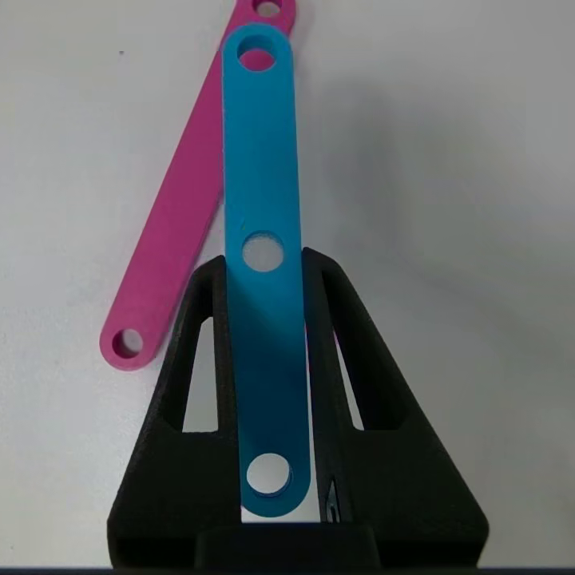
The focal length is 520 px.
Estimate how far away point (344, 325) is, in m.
0.114
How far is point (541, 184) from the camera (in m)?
0.157
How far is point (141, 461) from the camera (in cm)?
8.3
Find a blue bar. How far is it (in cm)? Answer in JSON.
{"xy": [262, 160], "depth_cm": 12.5}
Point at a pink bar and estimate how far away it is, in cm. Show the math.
Position in the image: (180, 224)
Opposite edges: (154, 204), (210, 227)
Apparent size = √((210 - 154)² + (227 - 204)²) = 61 px
True size ≈ 1.8 cm
Distance = focal length × true size / apparent size = 520 × 1.8 / 61 = 15.3 cm
